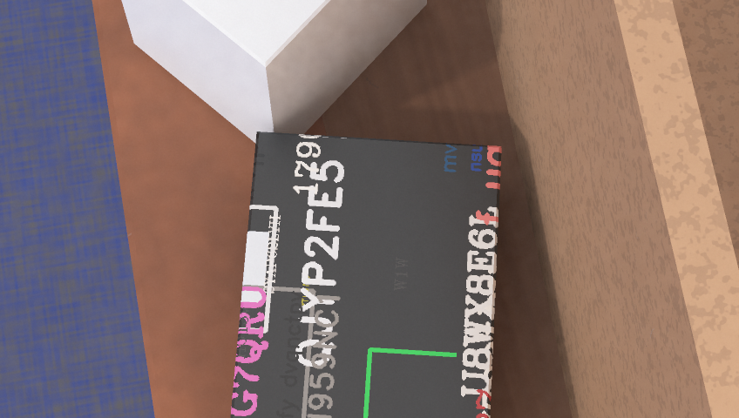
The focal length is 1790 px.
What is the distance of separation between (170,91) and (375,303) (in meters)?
0.10

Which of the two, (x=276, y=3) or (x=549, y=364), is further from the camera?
(x=549, y=364)

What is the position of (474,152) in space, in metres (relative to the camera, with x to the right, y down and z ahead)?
(0.029, -0.016, 0.503)

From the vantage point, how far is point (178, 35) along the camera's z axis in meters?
0.50

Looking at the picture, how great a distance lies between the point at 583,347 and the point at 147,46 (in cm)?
16.4

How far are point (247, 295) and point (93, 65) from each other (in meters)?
0.85

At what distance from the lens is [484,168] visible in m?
0.50

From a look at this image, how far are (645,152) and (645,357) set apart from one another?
0.179 feet

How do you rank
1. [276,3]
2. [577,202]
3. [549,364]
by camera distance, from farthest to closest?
[549,364]
[276,3]
[577,202]

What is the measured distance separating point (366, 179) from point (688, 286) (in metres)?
0.17

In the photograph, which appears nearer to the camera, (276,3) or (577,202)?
(577,202)

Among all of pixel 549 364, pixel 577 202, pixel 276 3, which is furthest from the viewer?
pixel 549 364

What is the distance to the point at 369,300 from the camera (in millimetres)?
489

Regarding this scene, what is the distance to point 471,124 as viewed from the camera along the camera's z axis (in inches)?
21.21

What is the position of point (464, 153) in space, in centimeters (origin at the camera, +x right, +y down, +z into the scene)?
(2.7, -1.6, 50.3)

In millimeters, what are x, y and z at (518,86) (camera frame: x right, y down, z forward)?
(43, -35, 511)

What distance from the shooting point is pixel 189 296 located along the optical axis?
52.1cm

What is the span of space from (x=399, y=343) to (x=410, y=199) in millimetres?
41

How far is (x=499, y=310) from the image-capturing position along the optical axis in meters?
0.52

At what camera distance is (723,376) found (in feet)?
1.11

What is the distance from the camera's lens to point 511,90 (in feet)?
1.73

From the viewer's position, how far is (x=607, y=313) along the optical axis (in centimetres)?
42.7

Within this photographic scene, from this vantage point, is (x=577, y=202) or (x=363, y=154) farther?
(x=363, y=154)
